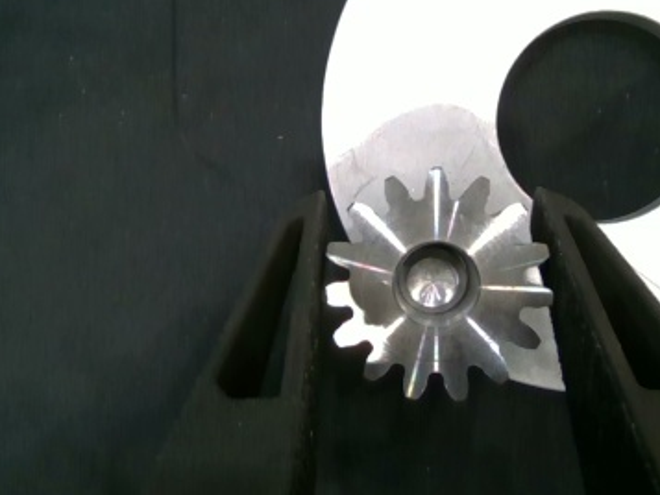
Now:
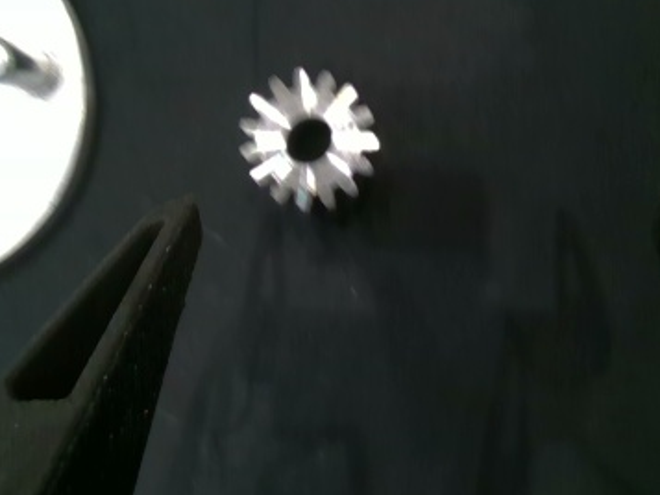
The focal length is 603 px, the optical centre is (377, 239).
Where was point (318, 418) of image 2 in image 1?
out of view
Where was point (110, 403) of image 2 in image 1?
on the gripper
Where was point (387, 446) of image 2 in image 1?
out of view
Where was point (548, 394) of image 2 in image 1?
out of view
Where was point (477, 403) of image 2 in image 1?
out of view
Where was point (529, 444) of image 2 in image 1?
out of view
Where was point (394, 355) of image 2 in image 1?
out of view
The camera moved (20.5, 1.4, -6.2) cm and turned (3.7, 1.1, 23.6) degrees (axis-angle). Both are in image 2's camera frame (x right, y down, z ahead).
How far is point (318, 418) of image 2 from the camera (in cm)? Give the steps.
In image 1: out of view, so can't triangulate
Estimated depth ≈ 21.9 cm
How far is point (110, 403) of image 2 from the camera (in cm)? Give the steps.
In image 1: it moves with the camera, so can't triangulate
Estimated depth ≈ 8.1 cm
